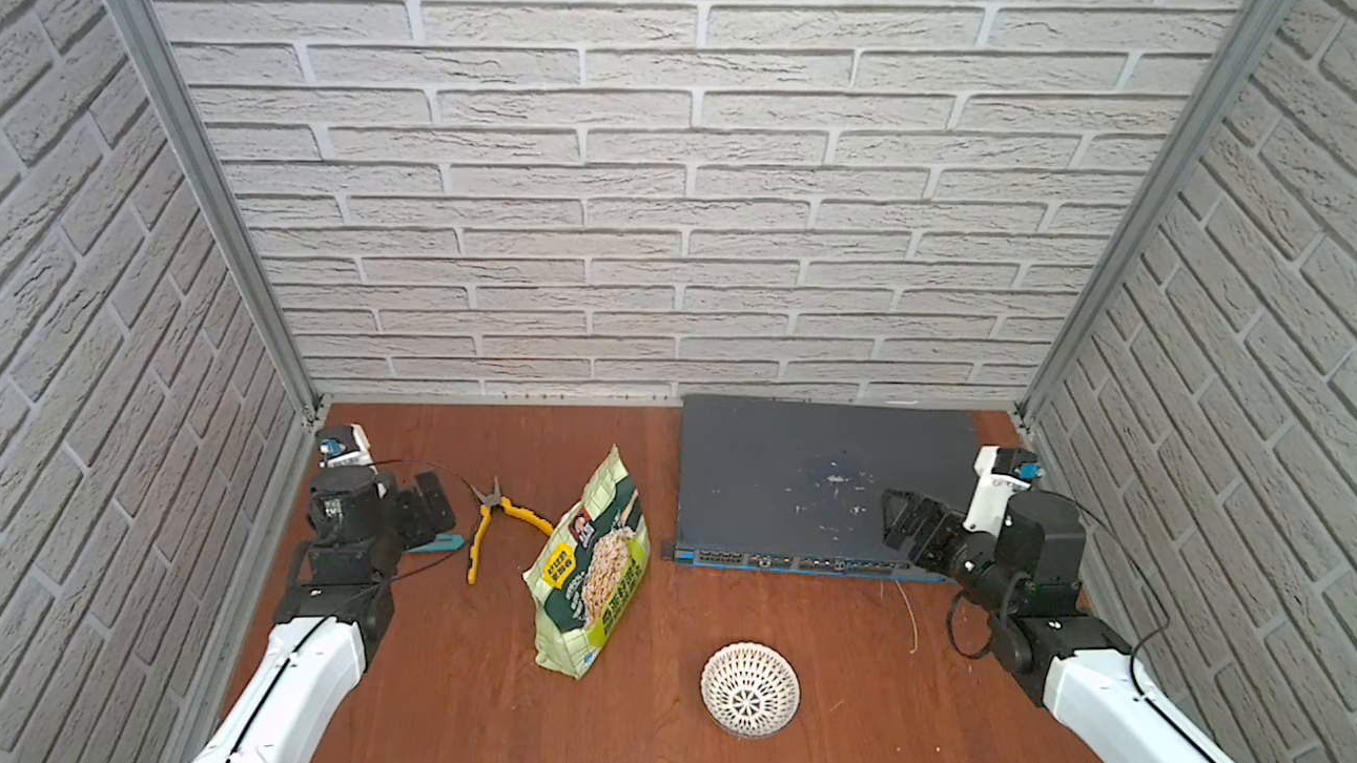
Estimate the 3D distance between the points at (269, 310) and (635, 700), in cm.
76.0
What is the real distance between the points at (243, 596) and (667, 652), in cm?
60.1
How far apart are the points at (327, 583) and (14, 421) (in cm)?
30.9
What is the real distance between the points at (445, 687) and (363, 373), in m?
0.565
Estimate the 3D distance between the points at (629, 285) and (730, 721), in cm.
61.5
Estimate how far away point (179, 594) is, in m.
0.929
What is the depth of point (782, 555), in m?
1.017
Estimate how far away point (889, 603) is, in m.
1.009
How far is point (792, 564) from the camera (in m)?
1.023
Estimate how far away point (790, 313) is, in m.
1.140
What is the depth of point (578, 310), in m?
1.140
